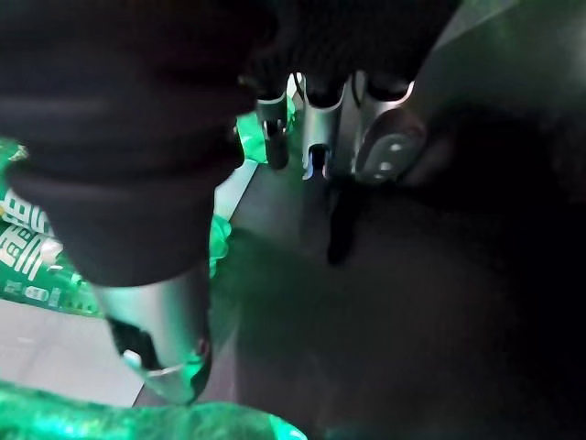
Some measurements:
Does the gap between the lens and pixel (135,301) exceed 0.034 meters? Yep
Relative to pixel (406,318), how far back does pixel (271,274) sit? Answer in a sentence. Pixel (271,274) is 0.059 meters farther back.
Give the 3D distance separating pixel (563,129) and pixel (377,345). Answer in a sentence. It's about 0.086 meters.
Distance of pixel (377,345) from the lens? Answer in a sentence. Its depth is about 0.097 meters.
